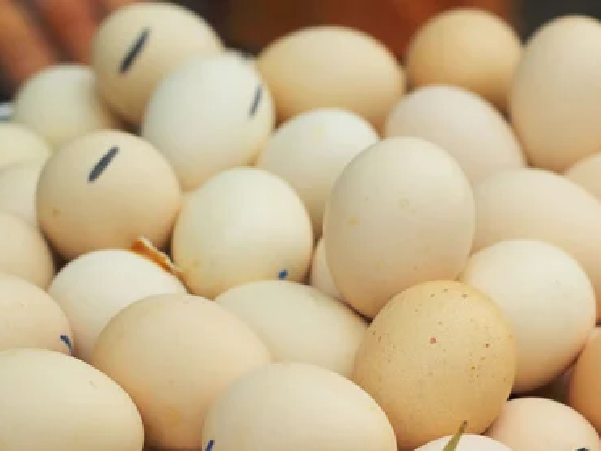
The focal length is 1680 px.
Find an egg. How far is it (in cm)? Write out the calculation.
Location: (298, 438)
Opposite edges: (202, 432), (396, 445)
Size in the image = sqrt((396 - 202)**2 + (445 - 432)**2) = 194 px
True size ~ 5.5 cm
Depth = focal length * true size / size in the image = 1680 * 5.5 / 194 = 47.6 cm
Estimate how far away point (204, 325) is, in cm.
52.1
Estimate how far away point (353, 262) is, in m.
0.555
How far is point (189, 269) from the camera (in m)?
0.597
